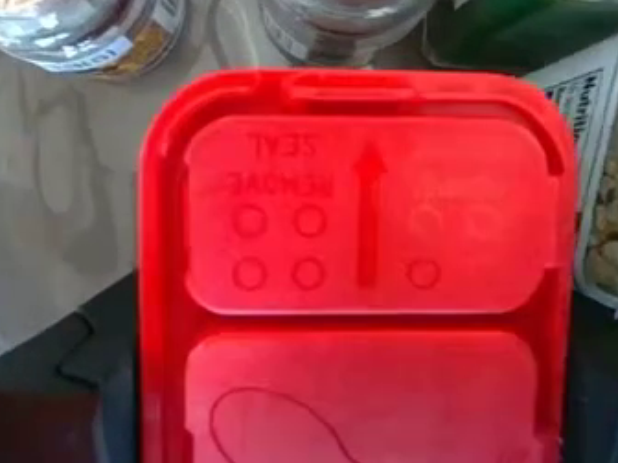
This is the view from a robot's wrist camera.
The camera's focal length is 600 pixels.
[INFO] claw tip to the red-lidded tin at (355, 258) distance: 1.8 in.
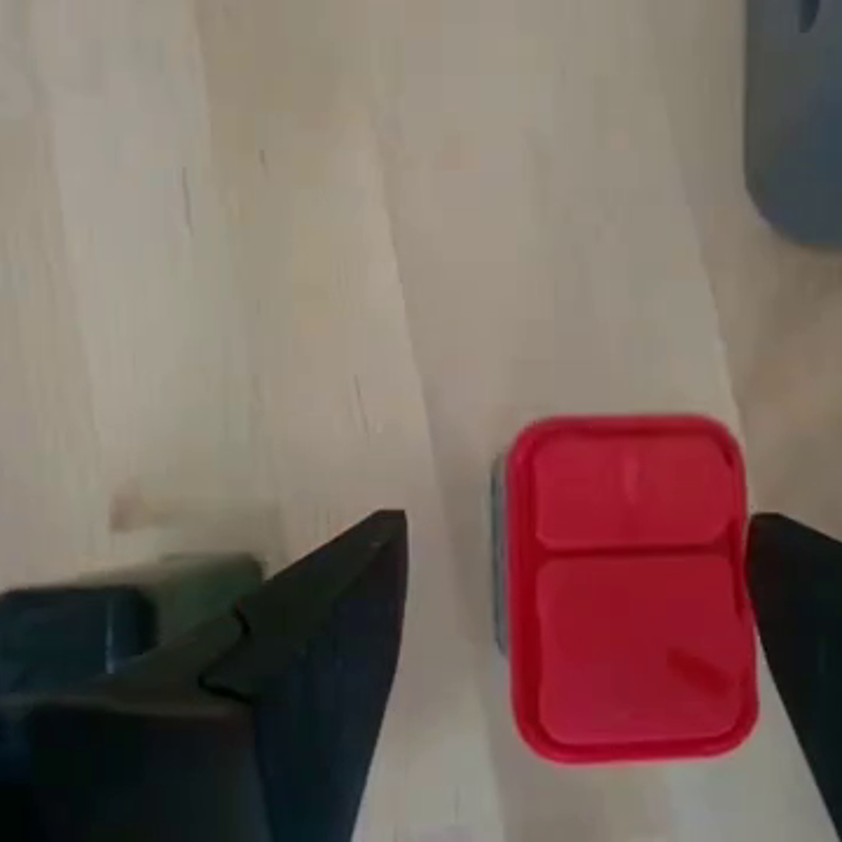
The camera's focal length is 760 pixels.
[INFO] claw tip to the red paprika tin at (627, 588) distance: 1.5 in.
